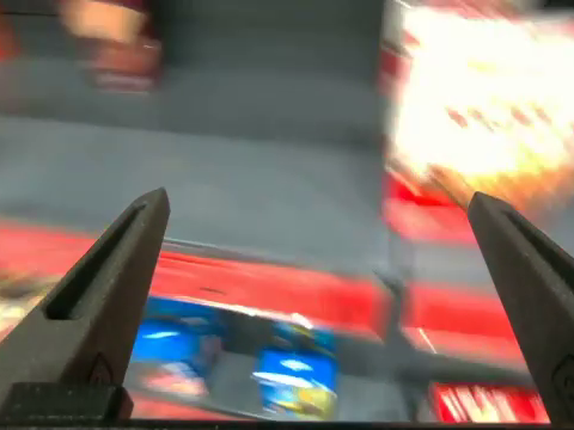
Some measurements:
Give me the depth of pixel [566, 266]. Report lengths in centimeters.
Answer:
8.8 cm
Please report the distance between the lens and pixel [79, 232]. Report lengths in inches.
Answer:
12.7 in
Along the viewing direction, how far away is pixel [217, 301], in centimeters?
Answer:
31.2 cm
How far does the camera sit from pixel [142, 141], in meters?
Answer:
0.404 m
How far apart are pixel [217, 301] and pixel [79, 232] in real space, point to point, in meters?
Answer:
0.128 m
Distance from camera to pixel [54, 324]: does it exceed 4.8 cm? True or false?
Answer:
true
